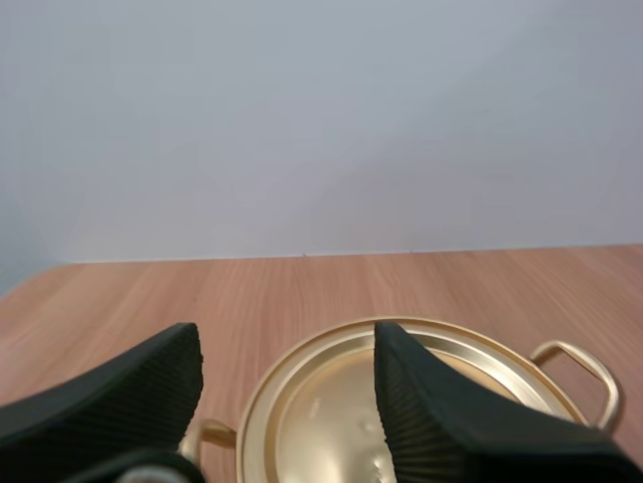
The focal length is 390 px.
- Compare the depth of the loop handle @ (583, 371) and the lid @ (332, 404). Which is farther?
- The loop handle is farther.
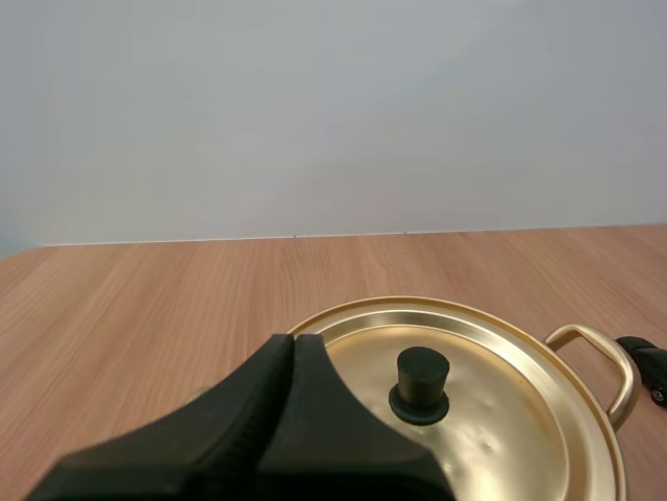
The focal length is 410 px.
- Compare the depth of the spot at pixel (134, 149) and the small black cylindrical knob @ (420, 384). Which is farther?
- The spot at pixel (134, 149) is farther.
